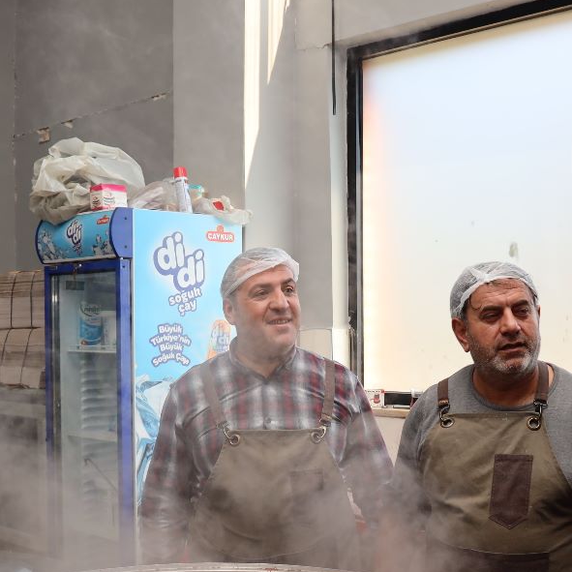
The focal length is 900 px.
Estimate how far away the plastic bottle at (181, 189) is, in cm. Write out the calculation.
Edge pixels: (178, 166), (185, 212)
Real span: about 23.7 cm
Span in the image = sqrt((185 - 178)^2 + (212 - 166)^2) = 47 px
Distance from the camera = focal length * real span / span in the image = 900 * 23.7 / 47 = 453.8 cm
